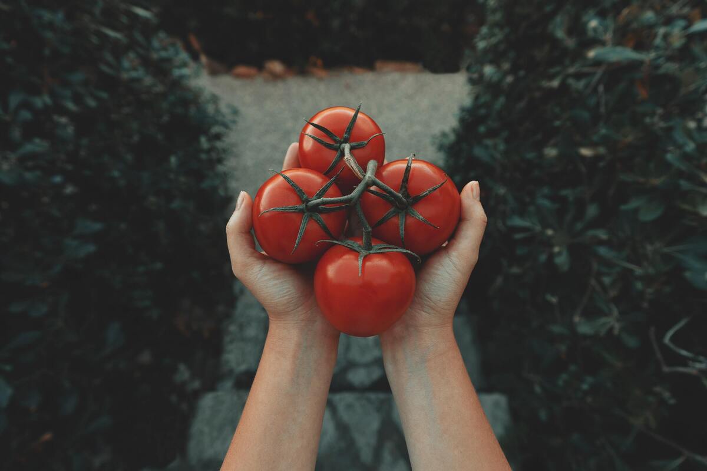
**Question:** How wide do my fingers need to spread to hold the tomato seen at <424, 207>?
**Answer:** The tomato seen at <424, 207> has a width of 7.0 centimetres.

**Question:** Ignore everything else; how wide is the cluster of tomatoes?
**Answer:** To fit around the cluster of tomatoes, the fingers should spread 14.2 centimetres.

